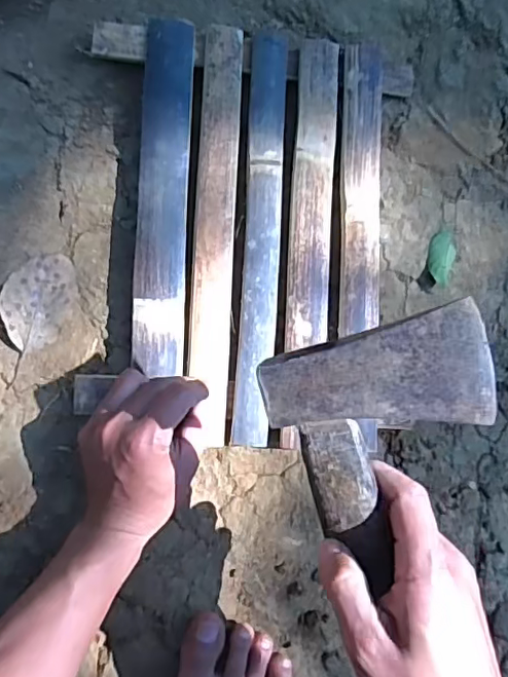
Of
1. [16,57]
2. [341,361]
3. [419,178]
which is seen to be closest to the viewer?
[341,361]

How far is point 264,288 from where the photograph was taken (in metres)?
0.48

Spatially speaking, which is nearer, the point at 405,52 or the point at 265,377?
the point at 265,377

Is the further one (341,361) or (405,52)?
(405,52)

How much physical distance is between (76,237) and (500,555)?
47.0 cm

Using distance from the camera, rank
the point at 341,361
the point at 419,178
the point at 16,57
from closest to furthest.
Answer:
the point at 341,361 < the point at 16,57 < the point at 419,178

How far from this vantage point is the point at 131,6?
51.1 cm

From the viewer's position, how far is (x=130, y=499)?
0.39 metres

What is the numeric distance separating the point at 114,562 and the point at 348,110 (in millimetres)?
411

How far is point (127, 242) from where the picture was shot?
487 millimetres

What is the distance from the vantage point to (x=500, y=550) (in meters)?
0.54

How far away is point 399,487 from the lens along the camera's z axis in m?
0.33

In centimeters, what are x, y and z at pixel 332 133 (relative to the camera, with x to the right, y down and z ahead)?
(6.8, -17.9, 50.2)

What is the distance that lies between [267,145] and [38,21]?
0.763ft

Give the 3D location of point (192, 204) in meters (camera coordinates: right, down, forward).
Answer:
(-0.051, -0.112, 0.476)

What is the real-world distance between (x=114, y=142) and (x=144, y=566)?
356mm

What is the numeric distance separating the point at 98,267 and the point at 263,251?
141 mm

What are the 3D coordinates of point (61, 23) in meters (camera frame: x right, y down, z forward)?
(-0.172, -0.281, 0.497)

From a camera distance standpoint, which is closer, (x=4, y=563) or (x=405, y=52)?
(x=4, y=563)

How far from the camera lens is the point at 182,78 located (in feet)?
1.56

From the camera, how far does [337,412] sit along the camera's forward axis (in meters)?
0.32

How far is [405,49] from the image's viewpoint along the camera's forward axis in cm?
55.1

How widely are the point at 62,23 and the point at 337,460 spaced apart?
0.45m
